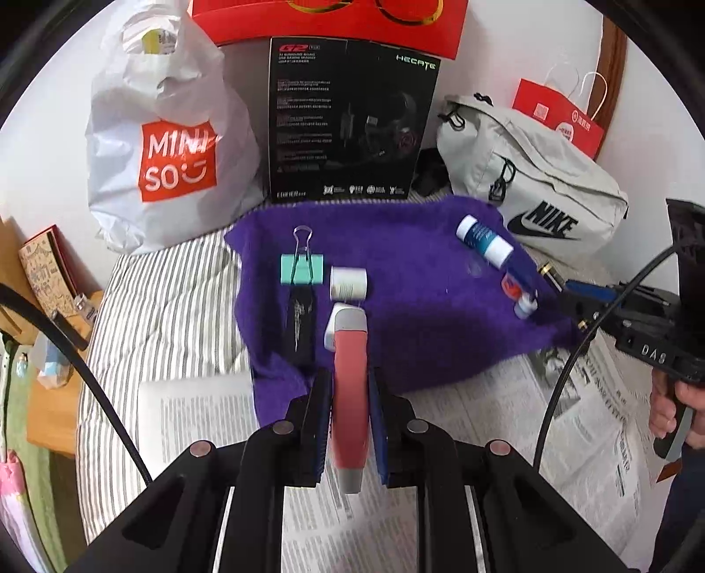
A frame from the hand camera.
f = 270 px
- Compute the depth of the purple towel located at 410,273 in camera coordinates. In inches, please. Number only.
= 11.2
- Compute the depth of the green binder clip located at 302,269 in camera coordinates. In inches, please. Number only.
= 10.1
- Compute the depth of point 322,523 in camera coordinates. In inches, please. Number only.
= 5.5
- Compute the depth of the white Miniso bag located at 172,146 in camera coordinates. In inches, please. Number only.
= 7.2
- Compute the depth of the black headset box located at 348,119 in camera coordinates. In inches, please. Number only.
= 10.9
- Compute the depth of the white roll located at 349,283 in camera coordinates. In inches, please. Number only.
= 9.2
